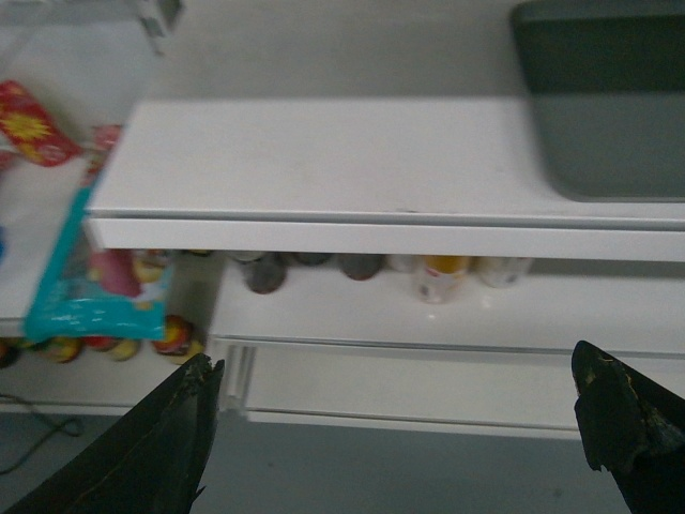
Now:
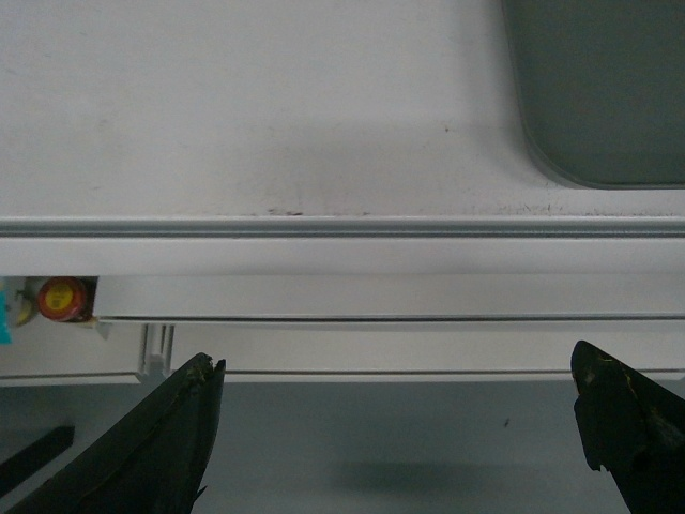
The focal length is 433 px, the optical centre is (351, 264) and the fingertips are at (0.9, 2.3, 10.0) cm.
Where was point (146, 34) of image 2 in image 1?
[323, 120]
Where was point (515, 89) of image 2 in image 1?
[539, 149]
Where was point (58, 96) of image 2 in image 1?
[274, 152]
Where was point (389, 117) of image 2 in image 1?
[464, 163]
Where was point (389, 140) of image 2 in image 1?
[465, 175]
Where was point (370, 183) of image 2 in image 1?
[456, 197]
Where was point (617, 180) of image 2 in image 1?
[606, 194]
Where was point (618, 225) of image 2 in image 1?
[607, 222]
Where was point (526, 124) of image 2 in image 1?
[546, 162]
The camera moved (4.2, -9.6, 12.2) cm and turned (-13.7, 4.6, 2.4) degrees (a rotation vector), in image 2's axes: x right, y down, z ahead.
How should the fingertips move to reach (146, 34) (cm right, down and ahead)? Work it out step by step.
Match in image 1: (323, 120)
Lens distortion: small
Without the rotation = (323, 120) rotated by (13.7, -4.6, -2.4) degrees = (273, -7)
Disparity in x = 273 - 146 = 127 px
Pixels from centre = 273 - 351 = -78 px
Depth = (focal length * move right - pixels from centre * move ahead) / disparity = (433 * 4.2 - (-78) * 12.2) / 127 = (1818.6 - (-951.6)) / 127 = 2770.2 / 127 = 21.8 cm
Right of the camera = (x - centre x) * depth / focal length = (146 - 351) * 21.8 / 433 = -10.3 cm
Down from the camera = (y - centre y) * depth / focal length = (34 - 264) * 21.8 / 433 = -11.6 cm
From the fingertips = (right, down, depth) - fingertips = (-10.3, -11.6, 21.8) - (0.9, 2.3, 10.0) = (-11.2, -13.9, 11.8) cm
Between the fingers? no
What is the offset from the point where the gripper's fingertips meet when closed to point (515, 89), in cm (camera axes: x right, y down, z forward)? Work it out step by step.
Match in image 1: (539, 149)
Lens distortion: small
Without the rotation = (539, 149) rotated by (13.7, -4.6, -2.4) degrees = (508, 26)
Disparity in y = 26 - 89 = -63 px
Pixels from centre = 26 - 264 = -238 px
Depth = (focal length * move down - pixels from centre * move ahead) / disparity = (433 * (-9.6) - (-238) * 12.2) / (-63) = (-4156.8 - (-2903.6)) / (-63) = -1253.2 / (-63) = 19.9 cm
Right of the camera = (x - centre x) * depth / focal length = (515 - 351) * 19.9 / 433 = 7.5 cm
Down from the camera = (y - centre y) * depth / focal length = (89 - 264) * 19.9 / 433 = -8.0 cm
From the fingertips = (right, down, depth) - fingertips = (7.5, -8.0, 19.9) - (0.9, 2.3, 10.0) = (6.6, -10.3, 9.9) cm
Between the fingers? no
